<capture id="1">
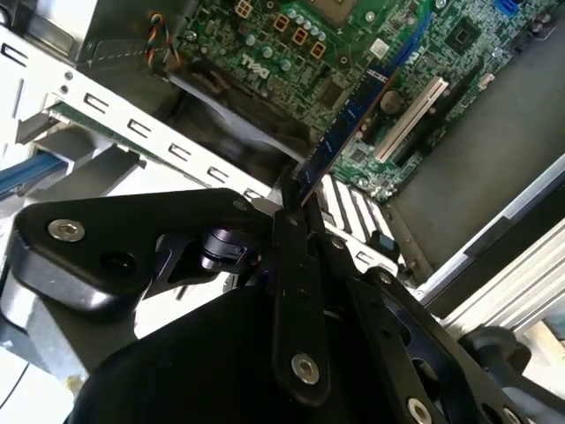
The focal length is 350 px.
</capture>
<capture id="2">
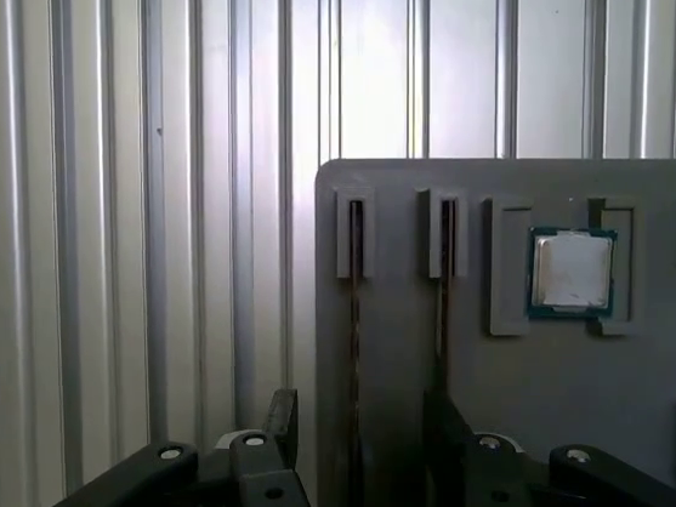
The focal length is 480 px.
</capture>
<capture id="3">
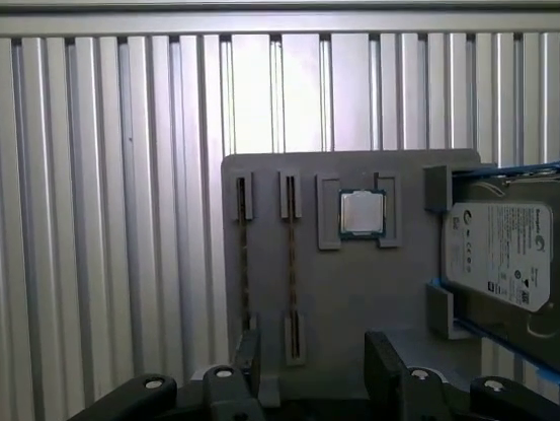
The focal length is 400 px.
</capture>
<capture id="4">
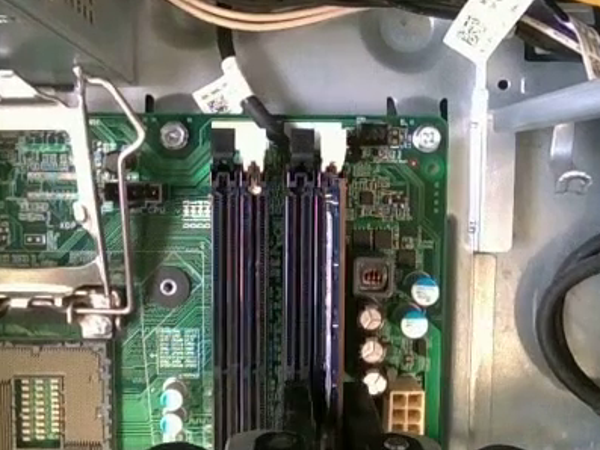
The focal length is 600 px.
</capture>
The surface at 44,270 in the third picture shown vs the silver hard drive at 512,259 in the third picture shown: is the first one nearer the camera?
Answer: no
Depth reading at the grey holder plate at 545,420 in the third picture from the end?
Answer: about 211 mm
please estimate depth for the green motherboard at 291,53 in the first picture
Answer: about 297 mm
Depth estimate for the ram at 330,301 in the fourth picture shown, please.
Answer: about 154 mm
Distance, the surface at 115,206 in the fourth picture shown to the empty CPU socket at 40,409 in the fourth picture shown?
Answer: about 64 mm
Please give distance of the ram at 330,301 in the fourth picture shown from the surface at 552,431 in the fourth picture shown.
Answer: about 97 mm
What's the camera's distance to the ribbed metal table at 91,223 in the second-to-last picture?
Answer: about 313 mm
